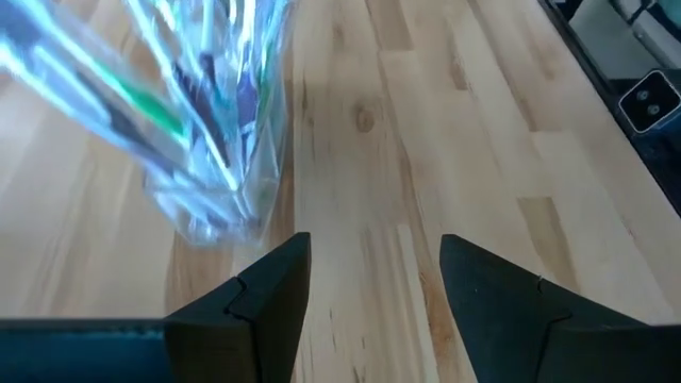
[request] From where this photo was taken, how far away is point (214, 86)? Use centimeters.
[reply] The camera is 17.5 cm from point (214, 86).
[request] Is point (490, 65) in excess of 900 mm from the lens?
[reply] nope
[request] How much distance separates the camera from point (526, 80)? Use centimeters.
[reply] It's about 36.4 cm away.
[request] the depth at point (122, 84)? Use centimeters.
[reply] The camera is 18.7 cm from point (122, 84).
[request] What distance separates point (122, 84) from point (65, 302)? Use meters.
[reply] Around 0.152 m, point to point.
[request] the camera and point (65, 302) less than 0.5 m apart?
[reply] yep
